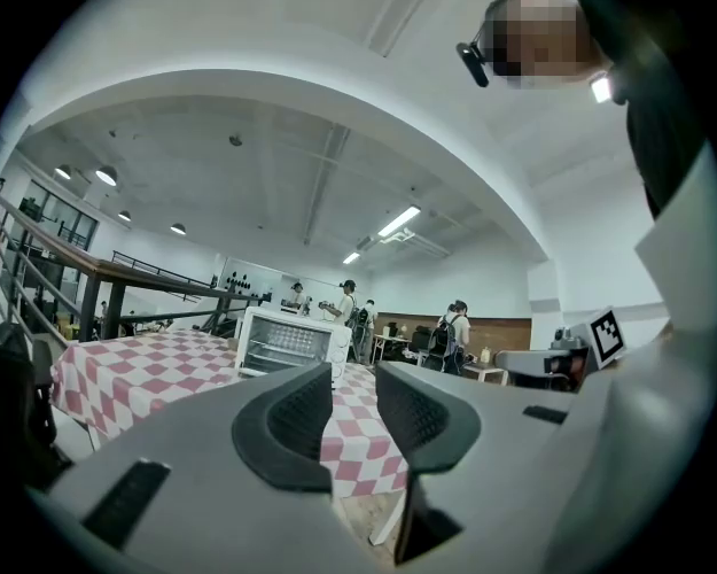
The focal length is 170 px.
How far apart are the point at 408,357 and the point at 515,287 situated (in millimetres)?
2467

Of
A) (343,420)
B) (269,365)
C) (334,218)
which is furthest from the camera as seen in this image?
(334,218)

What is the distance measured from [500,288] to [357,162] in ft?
10.523

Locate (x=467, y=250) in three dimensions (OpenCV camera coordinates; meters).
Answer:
(2.289, -0.747, 3.249)

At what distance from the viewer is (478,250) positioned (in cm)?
299.2

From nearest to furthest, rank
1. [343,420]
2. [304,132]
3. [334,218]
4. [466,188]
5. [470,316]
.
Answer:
[343,420] < [466,188] < [304,132] < [470,316] < [334,218]

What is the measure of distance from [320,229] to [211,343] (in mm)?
4725

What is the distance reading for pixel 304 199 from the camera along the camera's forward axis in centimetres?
377.2

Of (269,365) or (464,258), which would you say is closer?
(269,365)

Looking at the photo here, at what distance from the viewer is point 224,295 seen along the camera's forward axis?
1658mm

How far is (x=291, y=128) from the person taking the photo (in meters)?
1.948

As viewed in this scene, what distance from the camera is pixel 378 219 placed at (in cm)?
396.8

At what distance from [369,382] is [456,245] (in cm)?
372.8

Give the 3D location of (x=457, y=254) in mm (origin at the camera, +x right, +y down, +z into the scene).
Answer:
(2173, -710, 3478)

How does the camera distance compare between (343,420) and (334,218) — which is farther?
(334,218)

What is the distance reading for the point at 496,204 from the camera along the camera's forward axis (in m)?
1.142

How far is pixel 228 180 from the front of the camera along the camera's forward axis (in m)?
3.204

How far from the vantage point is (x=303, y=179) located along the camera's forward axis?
3.114 meters

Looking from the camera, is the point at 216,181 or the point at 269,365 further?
the point at 216,181

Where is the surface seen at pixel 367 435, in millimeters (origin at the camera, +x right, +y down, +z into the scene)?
(28, 418, 400)

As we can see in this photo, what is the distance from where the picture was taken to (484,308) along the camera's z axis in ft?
8.839

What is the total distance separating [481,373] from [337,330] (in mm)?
1978

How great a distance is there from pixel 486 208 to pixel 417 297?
3.273 meters
